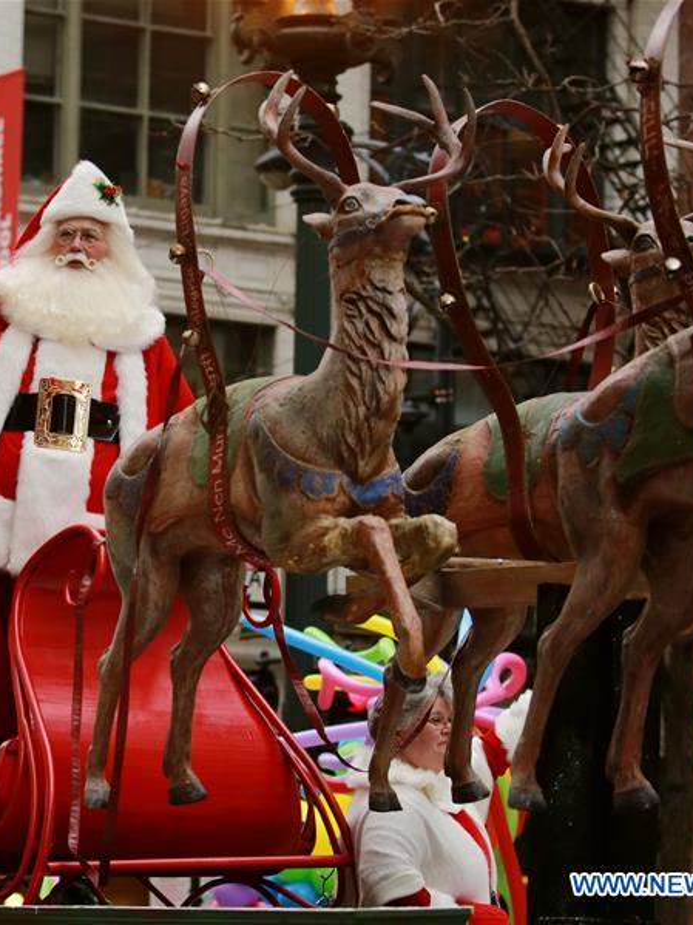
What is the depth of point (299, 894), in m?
9.66
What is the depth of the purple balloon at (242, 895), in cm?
961.7
